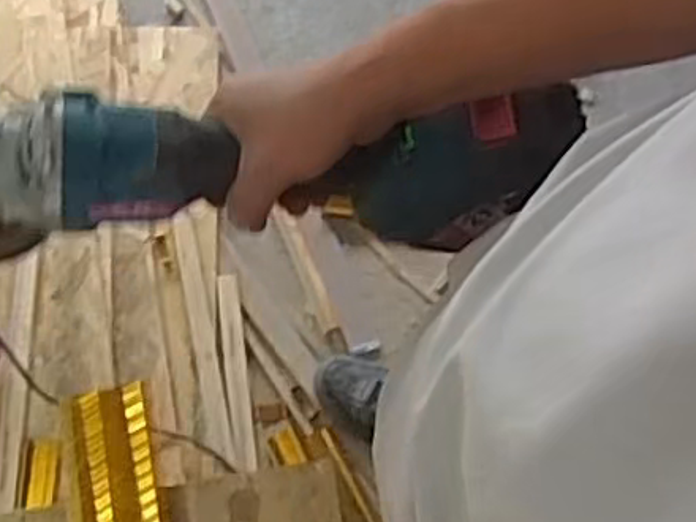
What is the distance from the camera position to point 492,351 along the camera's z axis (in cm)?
33.2

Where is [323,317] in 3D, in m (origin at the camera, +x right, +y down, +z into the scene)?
(-0.041, 0.082, 1.433)

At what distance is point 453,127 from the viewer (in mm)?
513

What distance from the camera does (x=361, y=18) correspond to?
1644mm

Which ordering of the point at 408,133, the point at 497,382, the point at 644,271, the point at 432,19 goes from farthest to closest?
the point at 408,133
the point at 432,19
the point at 497,382
the point at 644,271

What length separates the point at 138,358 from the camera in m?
1.350

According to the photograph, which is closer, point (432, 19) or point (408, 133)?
point (432, 19)

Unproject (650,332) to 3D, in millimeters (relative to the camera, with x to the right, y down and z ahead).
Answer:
(80, 18, 265)

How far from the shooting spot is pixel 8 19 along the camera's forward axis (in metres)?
1.505

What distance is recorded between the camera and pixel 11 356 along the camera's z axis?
123.8cm

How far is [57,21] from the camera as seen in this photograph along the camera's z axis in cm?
150.1

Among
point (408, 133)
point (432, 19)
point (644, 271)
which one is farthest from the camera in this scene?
point (408, 133)

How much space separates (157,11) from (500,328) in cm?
138.6

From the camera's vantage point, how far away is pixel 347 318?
1.441m

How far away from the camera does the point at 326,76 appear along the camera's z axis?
0.474 m

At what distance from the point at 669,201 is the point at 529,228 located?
78 mm

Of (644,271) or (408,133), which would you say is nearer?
(644,271)

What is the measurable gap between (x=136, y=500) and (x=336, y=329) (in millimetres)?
924

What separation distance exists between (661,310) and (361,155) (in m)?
0.285

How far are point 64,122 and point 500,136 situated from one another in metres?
0.232

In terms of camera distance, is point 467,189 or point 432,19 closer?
point 432,19

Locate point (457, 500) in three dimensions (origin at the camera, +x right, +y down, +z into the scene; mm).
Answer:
(37, 83, 347)

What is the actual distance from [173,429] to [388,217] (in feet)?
2.806
